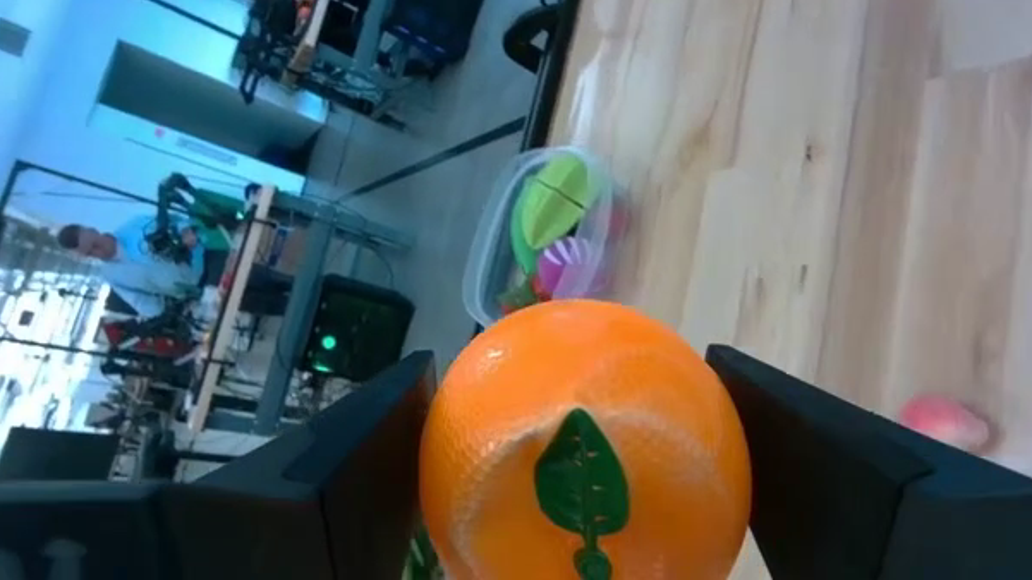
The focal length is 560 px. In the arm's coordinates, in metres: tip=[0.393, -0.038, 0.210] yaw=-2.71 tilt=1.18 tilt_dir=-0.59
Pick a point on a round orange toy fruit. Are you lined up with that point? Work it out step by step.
Round orange toy fruit: pixel (586, 479)
Going straight down, the gripper lands at: (966, 503)
Error right in the image: about 0.021 m, after correcting for the viewing angle (in raw pixels, the point is left of the landing spot)
Error up in the image: about -0.026 m, after correcting for the viewing angle (in raw pixels, the point is above the landing spot)
Image right, in the arm's axes = (cos(yaw), sin(yaw)) = (cos(-2.71), sin(-2.71)) = (-0.908, -0.418)
Image up, in the arm's axes = (-sin(yaw), cos(yaw)) = (0.418, -0.908)
Move = error right * image right + error up * image up = 0.021 * (-0.908, -0.418) + (-0.026) * (0.418, -0.908) = (-0.030, 0.015) m
Goal = tip + move = (0.393, -0.038) + (-0.030, 0.015) = (0.363, -0.023) m
Distance to move = sqrt((-0.030)^2 + 0.015^2) = 0.034 m
Lined up (within 0.02 m)? 0.034 >= 0.02, so no
